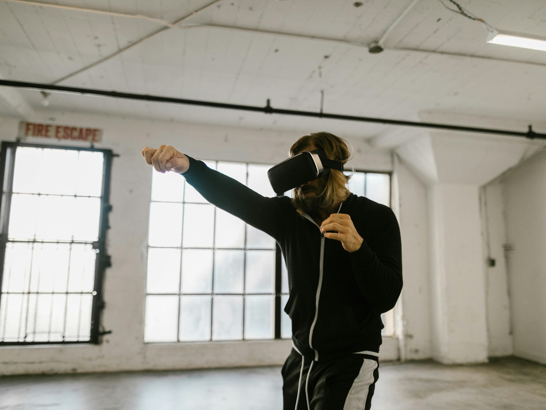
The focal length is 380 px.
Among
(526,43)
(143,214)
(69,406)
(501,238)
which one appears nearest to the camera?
(526,43)

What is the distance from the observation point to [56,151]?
4.48m

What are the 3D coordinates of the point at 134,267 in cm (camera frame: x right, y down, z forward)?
(-164, 74, 449)

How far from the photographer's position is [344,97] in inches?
157

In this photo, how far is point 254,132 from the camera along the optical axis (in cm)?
500

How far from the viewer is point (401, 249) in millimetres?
1262

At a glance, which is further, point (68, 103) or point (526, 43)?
point (68, 103)

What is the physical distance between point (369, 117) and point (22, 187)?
4106 mm

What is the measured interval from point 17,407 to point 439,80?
4741 millimetres

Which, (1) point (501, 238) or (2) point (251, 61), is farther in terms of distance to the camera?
(1) point (501, 238)

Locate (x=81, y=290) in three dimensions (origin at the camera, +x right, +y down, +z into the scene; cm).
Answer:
(-219, 98, 435)

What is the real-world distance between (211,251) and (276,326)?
128 cm

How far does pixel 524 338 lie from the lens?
5231mm

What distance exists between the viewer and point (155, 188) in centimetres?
472

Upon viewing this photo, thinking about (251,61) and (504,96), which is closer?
(251,61)

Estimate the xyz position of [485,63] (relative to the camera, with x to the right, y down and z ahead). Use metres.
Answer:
(1.83, -1.21, 3.23)

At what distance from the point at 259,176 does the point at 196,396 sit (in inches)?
106

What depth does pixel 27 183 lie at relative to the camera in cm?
436

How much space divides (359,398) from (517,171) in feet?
17.9

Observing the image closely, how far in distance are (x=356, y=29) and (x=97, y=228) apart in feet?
11.6

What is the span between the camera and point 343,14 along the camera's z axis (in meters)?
2.61

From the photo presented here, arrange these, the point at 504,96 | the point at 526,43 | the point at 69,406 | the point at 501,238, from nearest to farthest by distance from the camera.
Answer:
1. the point at 526,43
2. the point at 69,406
3. the point at 504,96
4. the point at 501,238

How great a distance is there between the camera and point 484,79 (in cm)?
352
